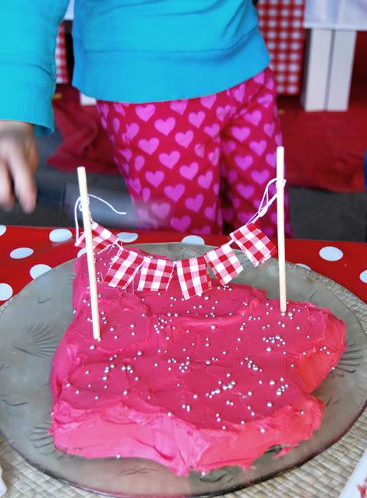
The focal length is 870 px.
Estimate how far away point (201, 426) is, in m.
0.744
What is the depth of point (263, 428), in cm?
74.7
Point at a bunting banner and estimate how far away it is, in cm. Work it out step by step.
Pixel: (187, 267)
Edges: (76, 245), (274, 248)
Apparent size = sqrt((274 - 76)^2 + (248 - 245)^2) = 198 px
Real size ≈ 19.9 cm
Depth = focal length * real size / apparent size = 870 * 19.9 / 198 = 87.4 cm
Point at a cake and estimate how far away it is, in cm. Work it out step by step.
Pixel: (188, 373)
Edges: (51, 378), (338, 359)
Apparent size = sqrt((338 - 51)^2 + (378 - 359)^2) = 288 px
Real size ≈ 26.3 cm
Depth = focal length * real size / apparent size = 870 * 26.3 / 288 = 79.4 cm
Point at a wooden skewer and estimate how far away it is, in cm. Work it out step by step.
Pixel: (89, 252)
Edges: (82, 166), (97, 338)
Apparent size = sqrt((97 - 82)^2 + (338 - 166)^2) = 173 px
Real size ≈ 15.9 cm
Depth = focal length * real size / apparent size = 870 * 15.9 / 173 = 80.0 cm
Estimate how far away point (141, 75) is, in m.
1.084
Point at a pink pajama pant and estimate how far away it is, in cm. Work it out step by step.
Pixel: (199, 156)
Edges: (116, 163), (275, 152)
Apparent size = sqrt((275 - 116)^2 + (163 - 152)^2) = 159 px
Real size ≈ 21.2 cm
Depth = focal length * real size / apparent size = 870 * 21.2 / 159 = 116.0 cm
